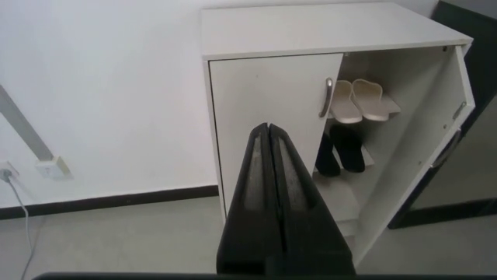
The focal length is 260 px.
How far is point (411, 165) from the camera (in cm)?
62.4
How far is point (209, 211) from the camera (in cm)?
101.2
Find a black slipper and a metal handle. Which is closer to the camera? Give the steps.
Black slipper: at (345, 139), depth ≈ 82.7 cm
Metal handle: at (323, 113), depth ≈ 51.0 cm
Comparison: 51.0 < 82.7
Closer to the camera: metal handle
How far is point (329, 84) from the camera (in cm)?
46.8
